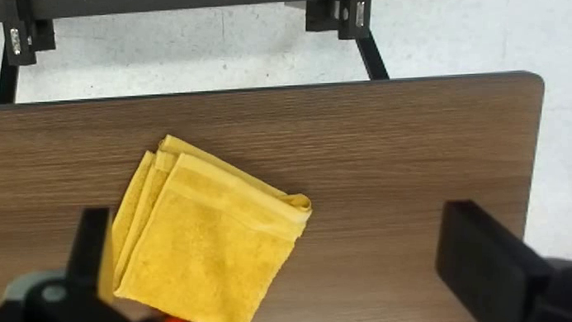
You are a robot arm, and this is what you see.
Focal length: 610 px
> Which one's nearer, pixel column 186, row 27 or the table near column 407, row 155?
the table near column 407, row 155
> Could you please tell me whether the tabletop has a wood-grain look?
Yes, the tabletop has a wood-grain look.
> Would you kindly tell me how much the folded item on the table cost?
The photo can't tell me its price.
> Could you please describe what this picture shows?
A folded yellow cloth lies on a brown wood-grain table above a pale floor, with dark gripper fingers at the left and right and a bit of something red at the bottom edge.
